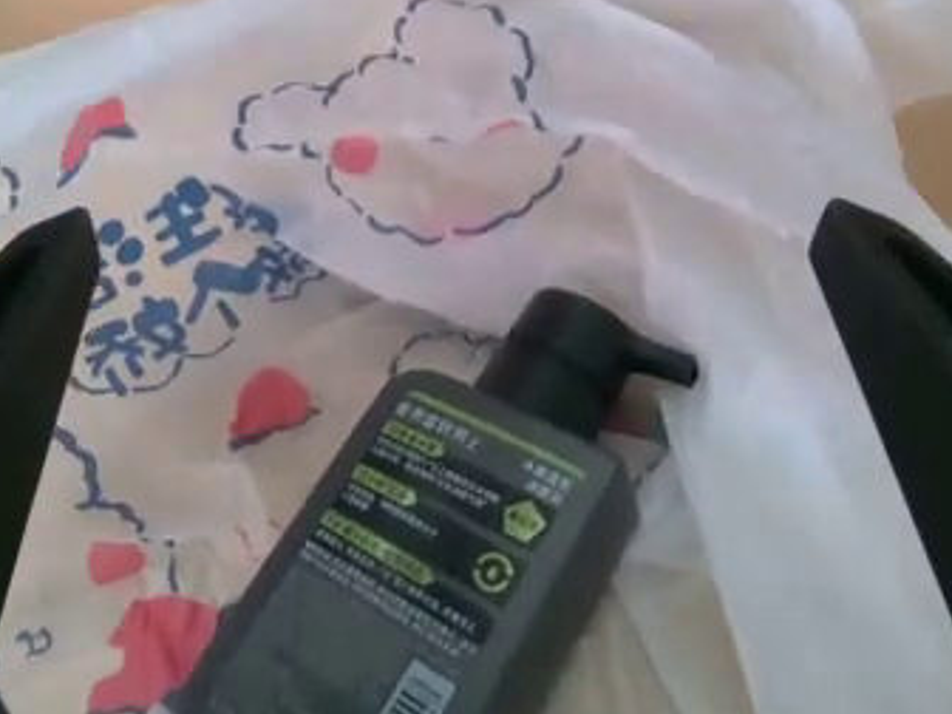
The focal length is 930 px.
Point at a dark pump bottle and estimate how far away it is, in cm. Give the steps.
Position in the image: (406, 619)
Edge pixels: (321, 481), (581, 625)
Span in pixels = sqrt((581 - 321)^2 + (625 - 481)^2) = 297 px
True span ≈ 6.7 cm
Depth = focal length * true span / span in pixels = 930 * 6.7 / 297 = 21.0 cm
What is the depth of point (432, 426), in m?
0.221
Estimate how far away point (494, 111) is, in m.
0.231
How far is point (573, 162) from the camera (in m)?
0.230
